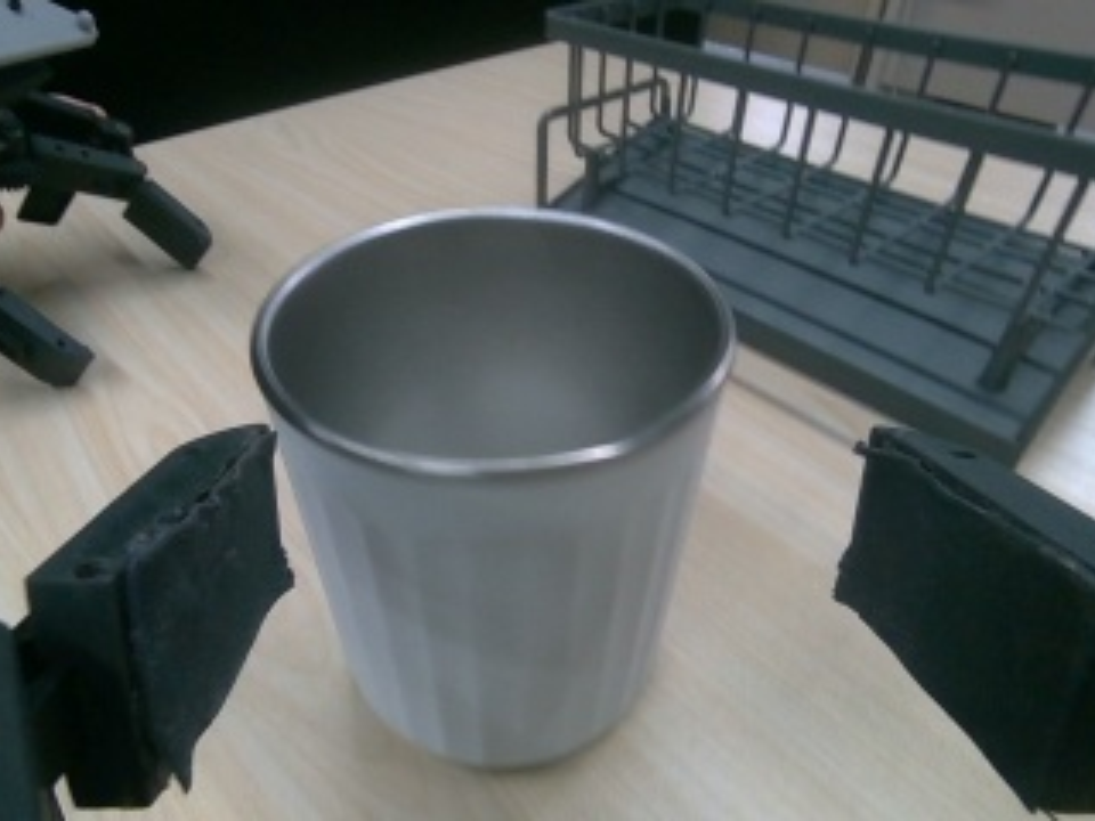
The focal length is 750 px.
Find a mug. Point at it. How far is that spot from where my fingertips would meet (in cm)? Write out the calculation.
Where the fingertips would meet: at (553, 453), depth ≈ 11.2 cm
Mug: at (497, 463), depth ≈ 10.6 cm
Forward = object depth - fingertip depth = 10.6 - 11.2 = -0.6 cm
Right of the fingertips ≈ -0.8 cm
Down from the fingertips ≈ 0.1 cm
Distance = √(forward² + right² + down²) = √((-0.6)² + (-0.8)² + 0.1²) = 1.0 cm
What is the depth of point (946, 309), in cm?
27.2
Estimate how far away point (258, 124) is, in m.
0.515
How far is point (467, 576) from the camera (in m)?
0.121
